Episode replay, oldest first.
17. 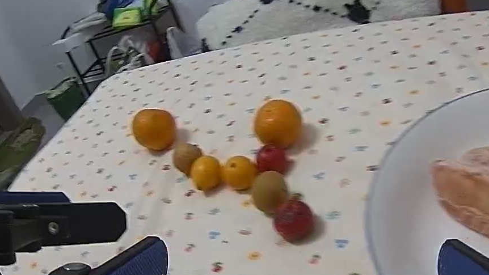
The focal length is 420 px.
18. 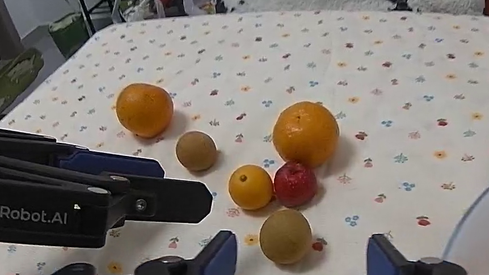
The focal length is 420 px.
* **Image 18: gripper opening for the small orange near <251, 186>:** 26 millimetres
